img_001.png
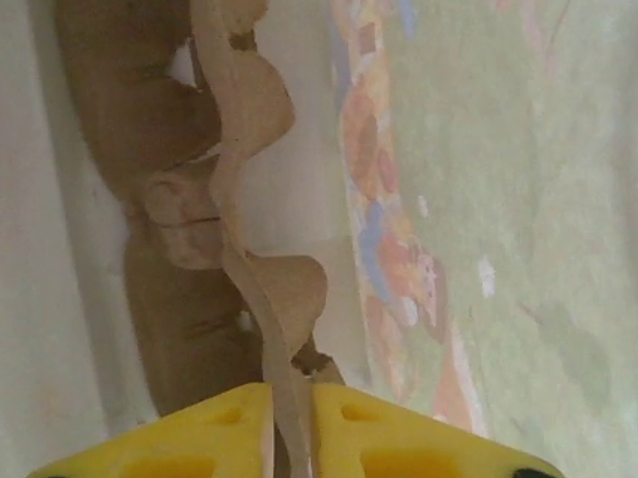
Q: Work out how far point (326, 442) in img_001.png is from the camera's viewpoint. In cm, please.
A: ~7.3 cm.
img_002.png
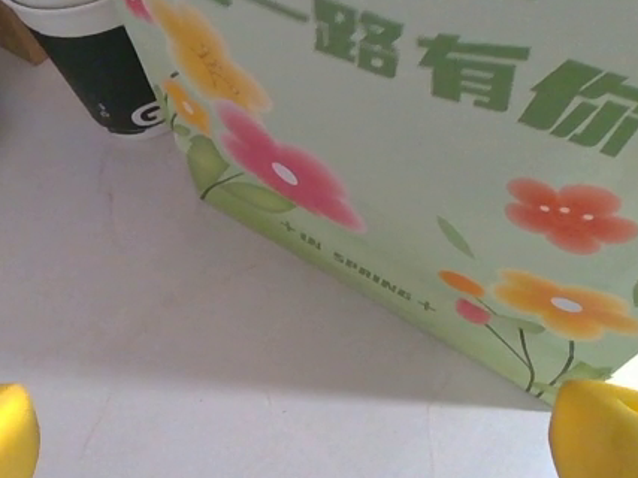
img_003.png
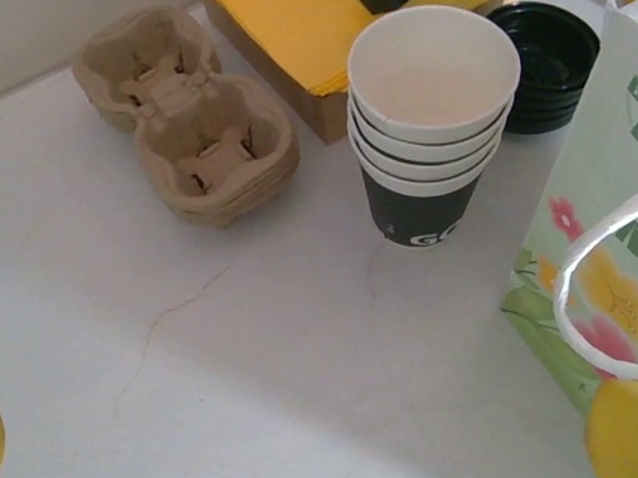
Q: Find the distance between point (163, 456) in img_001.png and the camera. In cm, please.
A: ~7.2 cm.
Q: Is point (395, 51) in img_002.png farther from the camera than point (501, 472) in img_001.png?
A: Yes.
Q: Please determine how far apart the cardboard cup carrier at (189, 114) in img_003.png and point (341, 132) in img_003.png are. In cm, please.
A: ~12.4 cm.
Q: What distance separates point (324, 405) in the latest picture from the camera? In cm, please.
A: ~38.6 cm.
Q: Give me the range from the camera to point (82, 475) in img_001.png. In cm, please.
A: ~6.5 cm.
